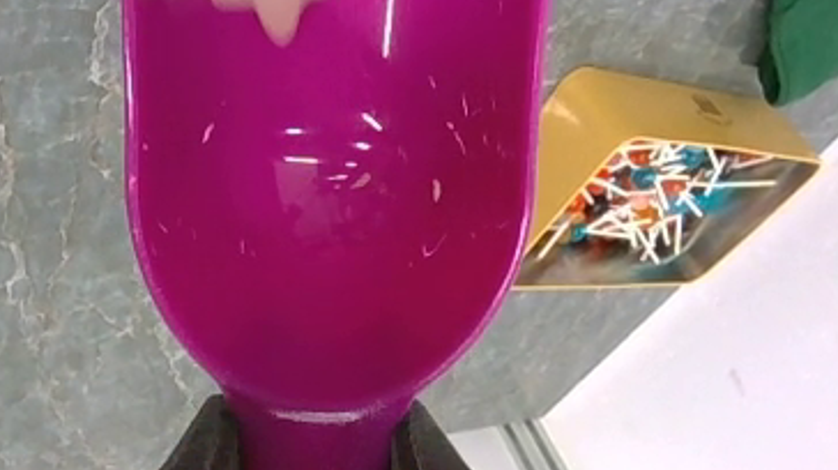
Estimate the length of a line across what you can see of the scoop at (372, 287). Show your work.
Real size: about 4.8 cm
Endpoints: (150, 287), (505, 287)
Apparent size = 505 - 150 = 355 px
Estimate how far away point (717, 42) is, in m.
0.469
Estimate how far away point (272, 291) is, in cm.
12.1
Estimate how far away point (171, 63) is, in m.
0.116
